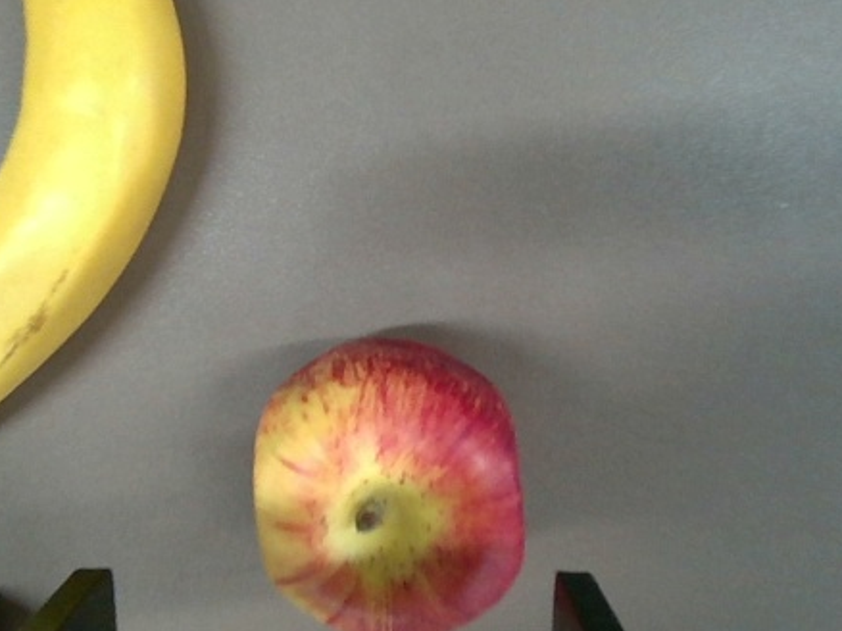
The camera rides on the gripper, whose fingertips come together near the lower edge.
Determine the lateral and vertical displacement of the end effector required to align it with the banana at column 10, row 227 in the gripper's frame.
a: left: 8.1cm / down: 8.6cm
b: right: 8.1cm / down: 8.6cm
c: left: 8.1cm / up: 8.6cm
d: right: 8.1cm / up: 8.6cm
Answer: c
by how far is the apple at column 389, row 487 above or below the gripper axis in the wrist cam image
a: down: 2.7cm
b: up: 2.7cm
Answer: b
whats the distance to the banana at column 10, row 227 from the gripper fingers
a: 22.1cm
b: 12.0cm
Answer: b
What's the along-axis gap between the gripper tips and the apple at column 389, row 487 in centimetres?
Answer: 0.5cm
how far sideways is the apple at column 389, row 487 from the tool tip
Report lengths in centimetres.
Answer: right: 1.2cm
